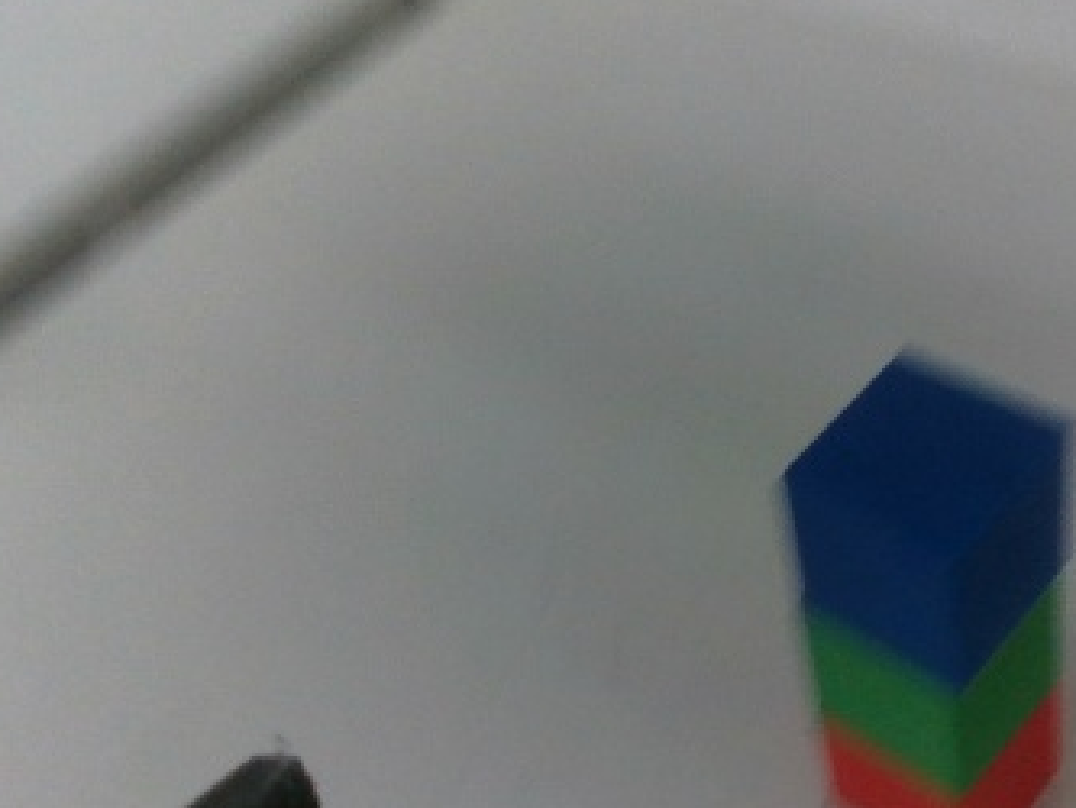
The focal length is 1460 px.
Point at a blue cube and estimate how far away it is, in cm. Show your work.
Location: (932, 512)
Edges: (861, 633), (993, 395)
Apparent span = √((993 - 861)² + (633 - 395)²) = 272 px
Real span ≈ 6.7 cm
Depth = focal length × real span / apparent span = 1460 × 6.7 / 272 = 36.0 cm
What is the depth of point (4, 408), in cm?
63.4
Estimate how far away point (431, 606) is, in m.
0.524
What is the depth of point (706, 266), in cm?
63.3
